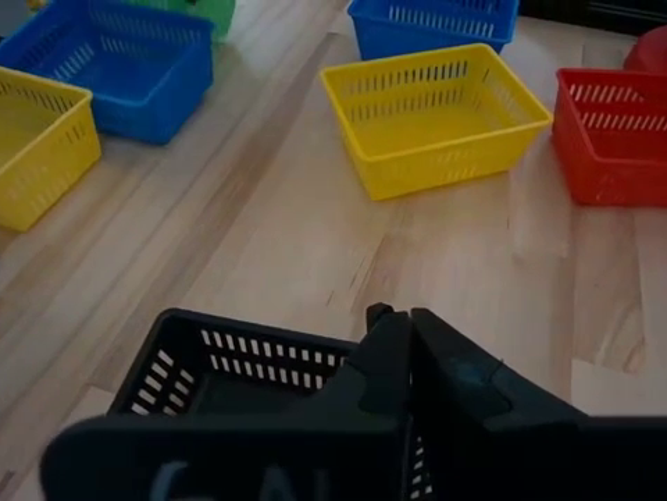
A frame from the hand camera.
Q: Project the fingertip-to-yellow basket located at 11,131 vector onto the approach axis: how long is it? A rough figure will do.
A: 12 inches
Q: Left of the end effector or right of it, where's the yellow basket located at 11,131?
A: left
